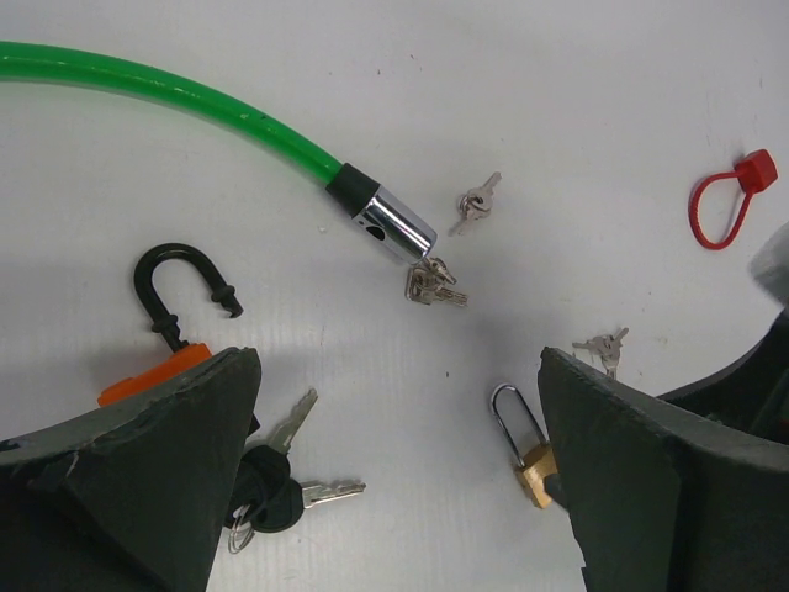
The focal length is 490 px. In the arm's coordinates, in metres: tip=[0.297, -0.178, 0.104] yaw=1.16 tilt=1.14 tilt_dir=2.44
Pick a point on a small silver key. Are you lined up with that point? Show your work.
Small silver key: pixel (284, 434)
Where the gripper would land if lowered vertically: (297, 368)
Error right in the picture ≈ -0.005 m
Error up in the picture ≈ -0.028 m
Picture right, in the arm's axes = (cos(yaw), sin(yaw)) = (cos(1.16), sin(1.16)) = (0.399, 0.917)
Picture up, in the arm's axes = (-sin(yaw), cos(yaw)) = (-0.917, 0.399)
Move = error right × picture right + error up × picture up = -0.005 × (0.399, 0.917) + (-0.028) × (-0.917, 0.399) = (0.024, -0.016) m
Target = tip + move = (0.297, -0.178) + (0.024, -0.016) = (0.321, -0.194) m
Length of the move = √(0.024² + (-0.016)²) = 0.029 m
Lined up (within 0.02 m)? 0.029 ≥ 0.02, so no
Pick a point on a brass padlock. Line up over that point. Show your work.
Brass padlock: pixel (538, 463)
Where the gripper would land if lowered vertically: (297, 368)
Error right in the picture ≈ 0.142 m
Error up in the picture ≈ -0.049 m
Picture right, in the arm's axes = (cos(yaw), sin(yaw)) = (cos(1.16), sin(1.16)) = (0.399, 0.917)
Picture up, in the arm's axes = (-sin(yaw), cos(yaw)) = (-0.917, 0.399)
Move = error right × picture right + error up × picture up = 0.142 × (0.399, 0.917) + (-0.049) × (-0.917, 0.399) = (0.102, 0.111) m
Target = tip + move = (0.297, -0.178) + (0.102, 0.111) = (0.399, -0.067) m
Length of the move = √(0.102² + 0.111²) = 0.151 m
Already lined up (within 0.02 m)? 0.151 ≥ 0.02, so no
